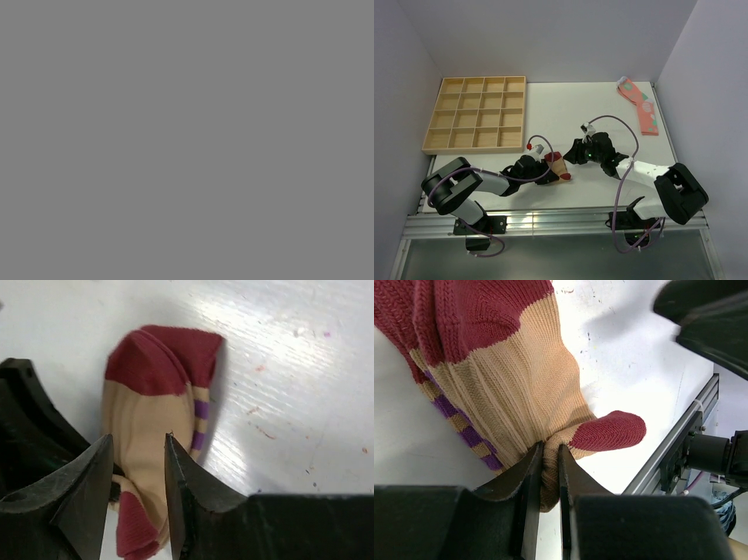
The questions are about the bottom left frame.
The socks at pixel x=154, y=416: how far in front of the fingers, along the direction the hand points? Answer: around 5.4 cm
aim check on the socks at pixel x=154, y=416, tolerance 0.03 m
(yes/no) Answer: no
